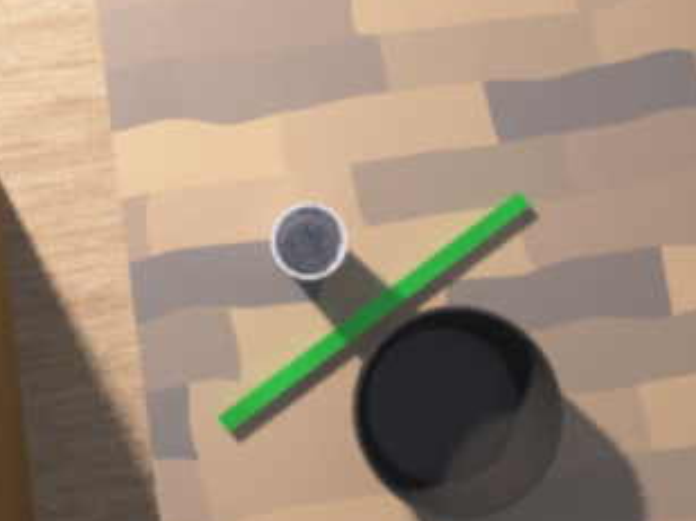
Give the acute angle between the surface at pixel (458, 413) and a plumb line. 90°.
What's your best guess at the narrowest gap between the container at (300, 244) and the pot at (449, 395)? 5.5 cm.
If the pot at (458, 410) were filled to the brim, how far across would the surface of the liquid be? 13.4 cm.
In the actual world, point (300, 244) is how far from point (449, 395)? 15.6 cm.
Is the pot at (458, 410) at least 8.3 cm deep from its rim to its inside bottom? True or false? False.
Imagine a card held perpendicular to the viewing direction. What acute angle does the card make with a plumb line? 83°.
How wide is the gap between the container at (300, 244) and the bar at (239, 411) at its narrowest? 3.6 cm.
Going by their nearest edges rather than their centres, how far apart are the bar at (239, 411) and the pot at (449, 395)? 1.6 cm.
